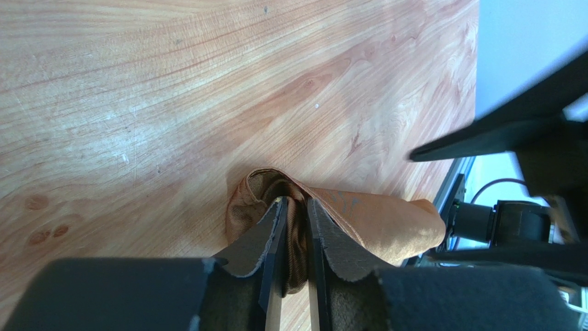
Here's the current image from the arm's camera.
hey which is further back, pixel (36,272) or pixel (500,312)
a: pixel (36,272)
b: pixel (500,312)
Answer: a
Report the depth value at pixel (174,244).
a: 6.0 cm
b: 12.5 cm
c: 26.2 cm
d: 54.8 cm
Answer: b
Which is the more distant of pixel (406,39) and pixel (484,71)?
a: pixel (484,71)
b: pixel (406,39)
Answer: a
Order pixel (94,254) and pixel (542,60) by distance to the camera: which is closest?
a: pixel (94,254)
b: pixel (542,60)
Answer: a
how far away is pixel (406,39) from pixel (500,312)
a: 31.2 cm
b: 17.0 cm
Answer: a
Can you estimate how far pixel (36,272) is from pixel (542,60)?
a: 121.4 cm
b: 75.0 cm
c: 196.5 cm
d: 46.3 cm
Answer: b
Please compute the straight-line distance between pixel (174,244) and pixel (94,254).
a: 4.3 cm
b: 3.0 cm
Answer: b
